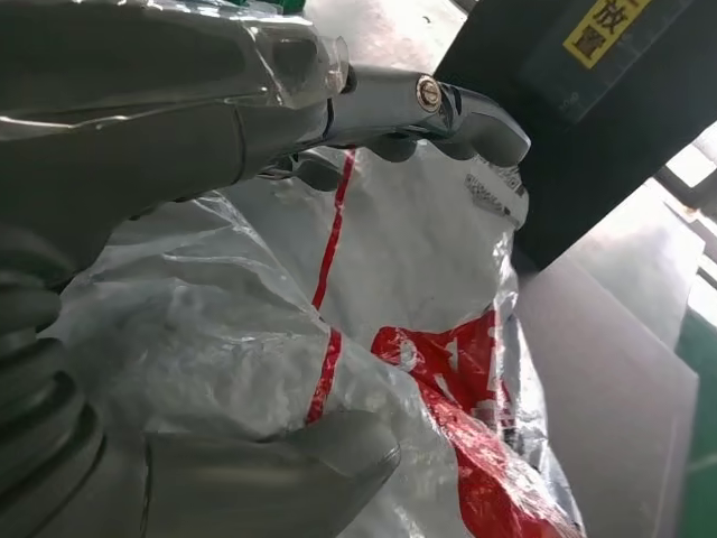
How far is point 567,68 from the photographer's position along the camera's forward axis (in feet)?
0.917

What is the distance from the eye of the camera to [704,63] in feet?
0.782

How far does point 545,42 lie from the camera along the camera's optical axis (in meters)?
0.280

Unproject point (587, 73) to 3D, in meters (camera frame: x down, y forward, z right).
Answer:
(-0.116, 0.274, 0.136)

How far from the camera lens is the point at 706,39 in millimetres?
234

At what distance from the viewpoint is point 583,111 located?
285 millimetres

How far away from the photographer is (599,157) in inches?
11.44

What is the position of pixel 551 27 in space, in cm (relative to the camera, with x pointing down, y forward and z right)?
(-14.2, 27.5, 11.4)

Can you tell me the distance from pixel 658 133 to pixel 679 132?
0.011 metres

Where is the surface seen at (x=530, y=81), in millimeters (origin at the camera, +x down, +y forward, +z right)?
(-118, 295, 109)

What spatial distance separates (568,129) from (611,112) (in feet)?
0.088

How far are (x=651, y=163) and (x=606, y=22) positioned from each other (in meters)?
0.085

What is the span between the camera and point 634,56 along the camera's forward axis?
0.840ft

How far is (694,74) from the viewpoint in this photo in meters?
0.243

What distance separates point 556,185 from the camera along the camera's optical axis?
0.315 meters
